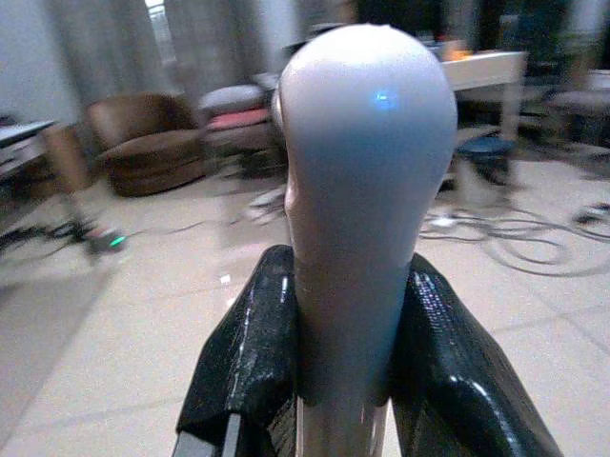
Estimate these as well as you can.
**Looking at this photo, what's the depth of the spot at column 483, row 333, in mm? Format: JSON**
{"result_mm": 64}

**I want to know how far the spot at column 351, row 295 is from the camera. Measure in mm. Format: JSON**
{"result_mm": 62}

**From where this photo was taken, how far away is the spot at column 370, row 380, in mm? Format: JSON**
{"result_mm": 72}

